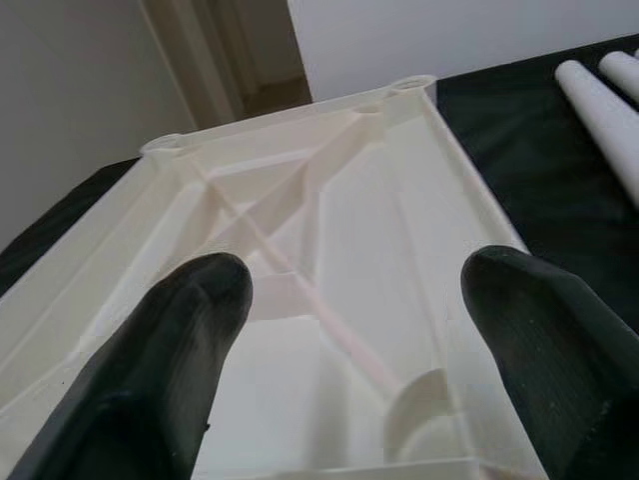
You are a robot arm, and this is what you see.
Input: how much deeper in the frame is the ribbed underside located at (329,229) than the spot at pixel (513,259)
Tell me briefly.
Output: My estimate is 189 mm.
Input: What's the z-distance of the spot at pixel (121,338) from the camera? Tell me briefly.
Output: The depth is 63 mm.
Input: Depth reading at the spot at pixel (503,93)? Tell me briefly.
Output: The camera is 431 mm from the spot at pixel (503,93).
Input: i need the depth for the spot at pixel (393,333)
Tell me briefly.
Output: Roughly 179 mm from the viewpoint.
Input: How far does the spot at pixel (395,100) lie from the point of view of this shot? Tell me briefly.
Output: Somewhere near 412 mm.
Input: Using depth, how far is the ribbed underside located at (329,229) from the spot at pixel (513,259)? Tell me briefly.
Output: 193 mm or so.
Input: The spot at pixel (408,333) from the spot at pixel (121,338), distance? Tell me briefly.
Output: Estimated: 135 mm.
